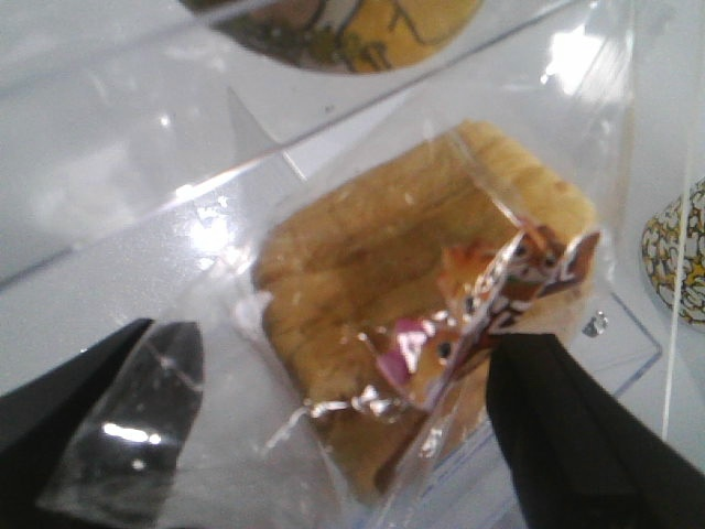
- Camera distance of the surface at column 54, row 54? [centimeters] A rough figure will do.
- 32 cm.
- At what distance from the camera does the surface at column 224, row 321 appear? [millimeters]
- 261 mm.
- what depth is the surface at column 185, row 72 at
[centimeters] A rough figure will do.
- 33 cm.
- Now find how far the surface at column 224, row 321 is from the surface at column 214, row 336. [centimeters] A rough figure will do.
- 1 cm.
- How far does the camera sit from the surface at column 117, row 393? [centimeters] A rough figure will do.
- 8 cm.
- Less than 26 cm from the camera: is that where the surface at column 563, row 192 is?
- Yes.
